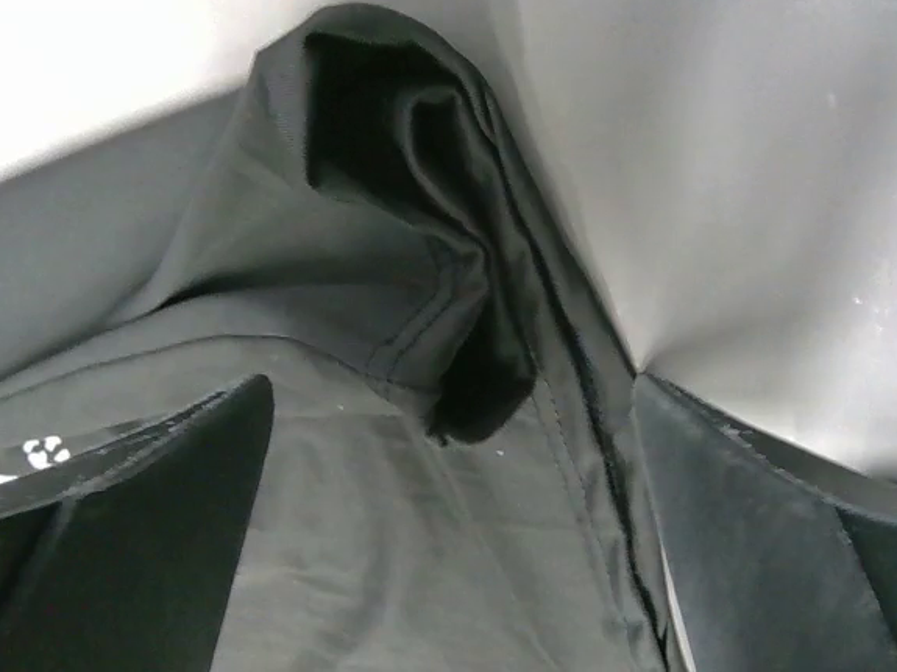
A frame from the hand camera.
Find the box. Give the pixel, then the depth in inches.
No box in view, so I can't say.
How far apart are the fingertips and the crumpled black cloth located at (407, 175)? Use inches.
It measures 2.0 inches.
